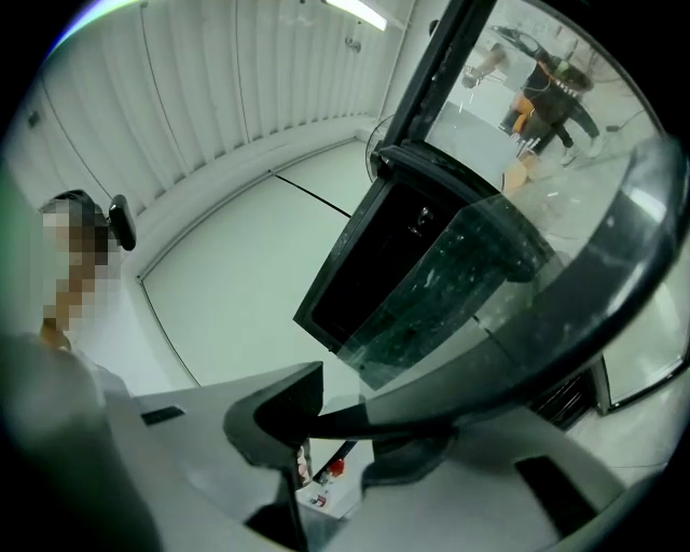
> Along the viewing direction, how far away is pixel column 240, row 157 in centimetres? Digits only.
121.0
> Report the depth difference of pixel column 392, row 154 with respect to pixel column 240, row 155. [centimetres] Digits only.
-105.3
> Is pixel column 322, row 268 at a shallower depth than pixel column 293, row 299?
yes
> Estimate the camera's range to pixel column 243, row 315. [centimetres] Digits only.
88.9
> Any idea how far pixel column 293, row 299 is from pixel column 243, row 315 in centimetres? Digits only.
33.3
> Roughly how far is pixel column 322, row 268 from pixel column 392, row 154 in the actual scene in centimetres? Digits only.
21.1
